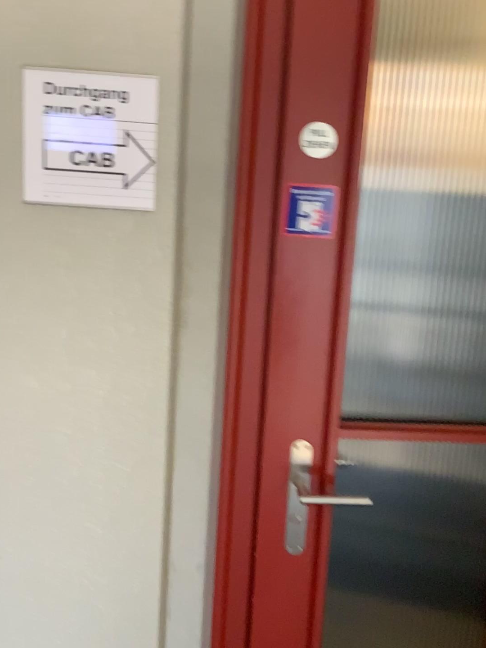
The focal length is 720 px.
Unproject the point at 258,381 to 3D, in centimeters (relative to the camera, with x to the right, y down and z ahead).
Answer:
(3, 11, 135)

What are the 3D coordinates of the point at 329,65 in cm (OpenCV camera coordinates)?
(15, -44, 123)

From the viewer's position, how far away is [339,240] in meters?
1.28

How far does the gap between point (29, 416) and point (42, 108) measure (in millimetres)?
521

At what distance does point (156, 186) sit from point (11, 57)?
30 cm

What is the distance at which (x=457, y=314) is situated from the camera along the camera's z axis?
3978mm

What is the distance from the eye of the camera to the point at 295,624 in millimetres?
1455

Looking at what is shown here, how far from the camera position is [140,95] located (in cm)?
116

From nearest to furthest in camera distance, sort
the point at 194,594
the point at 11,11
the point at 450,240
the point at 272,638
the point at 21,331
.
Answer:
the point at 11,11 → the point at 21,331 → the point at 194,594 → the point at 272,638 → the point at 450,240

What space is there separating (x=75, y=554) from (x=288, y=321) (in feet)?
1.90

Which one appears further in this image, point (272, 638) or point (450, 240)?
point (450, 240)

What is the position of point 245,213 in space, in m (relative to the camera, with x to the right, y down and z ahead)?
(0.00, -0.20, 1.28)

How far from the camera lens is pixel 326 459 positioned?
4.55 ft

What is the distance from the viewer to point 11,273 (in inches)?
47.5

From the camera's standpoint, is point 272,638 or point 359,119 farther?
point 272,638

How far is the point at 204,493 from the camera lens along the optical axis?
132 centimetres

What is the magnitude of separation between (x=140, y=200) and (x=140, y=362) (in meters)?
0.28

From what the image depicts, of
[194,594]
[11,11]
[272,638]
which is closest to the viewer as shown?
[11,11]

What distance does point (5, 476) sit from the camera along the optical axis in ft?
4.21

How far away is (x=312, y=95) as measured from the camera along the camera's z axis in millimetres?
1243

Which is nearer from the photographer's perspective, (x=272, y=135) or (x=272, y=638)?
(x=272, y=135)

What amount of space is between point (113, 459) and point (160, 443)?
3.6 inches

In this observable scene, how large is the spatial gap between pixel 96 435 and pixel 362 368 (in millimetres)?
2762
